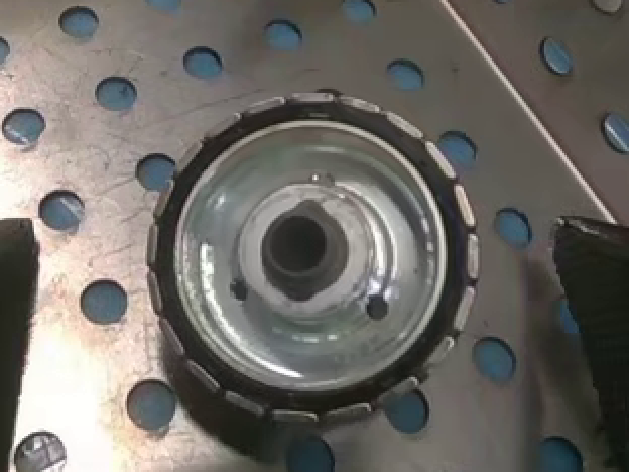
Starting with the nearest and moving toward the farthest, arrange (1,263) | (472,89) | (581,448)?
1. (1,263)
2. (581,448)
3. (472,89)

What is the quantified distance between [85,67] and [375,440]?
7.1cm

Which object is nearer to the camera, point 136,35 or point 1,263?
point 1,263

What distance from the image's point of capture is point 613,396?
0.100 meters

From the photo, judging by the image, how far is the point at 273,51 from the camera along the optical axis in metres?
0.131

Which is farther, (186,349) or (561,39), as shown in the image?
(561,39)

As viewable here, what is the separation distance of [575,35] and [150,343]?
0.079m

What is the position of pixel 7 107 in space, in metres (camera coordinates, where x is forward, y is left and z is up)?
(0.116, 0.047, 0.020)

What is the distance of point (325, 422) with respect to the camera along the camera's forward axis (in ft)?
0.326

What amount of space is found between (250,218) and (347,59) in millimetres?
43

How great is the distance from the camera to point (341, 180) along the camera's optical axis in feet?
0.346

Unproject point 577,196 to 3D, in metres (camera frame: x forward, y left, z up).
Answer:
(0.132, -0.041, 0.007)

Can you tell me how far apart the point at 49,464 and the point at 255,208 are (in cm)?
4.2

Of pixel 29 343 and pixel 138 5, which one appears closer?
pixel 29 343

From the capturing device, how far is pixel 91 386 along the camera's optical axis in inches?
4.07

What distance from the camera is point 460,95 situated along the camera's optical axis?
0.135m

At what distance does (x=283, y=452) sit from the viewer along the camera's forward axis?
0.349 ft

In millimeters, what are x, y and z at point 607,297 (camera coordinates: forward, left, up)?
(100, -34, -7)

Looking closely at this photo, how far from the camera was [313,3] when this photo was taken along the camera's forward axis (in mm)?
136

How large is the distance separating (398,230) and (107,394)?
0.143ft

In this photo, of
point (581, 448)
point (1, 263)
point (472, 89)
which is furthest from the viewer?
point (472, 89)

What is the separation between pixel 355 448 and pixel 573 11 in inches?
2.87

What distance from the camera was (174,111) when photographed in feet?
0.402
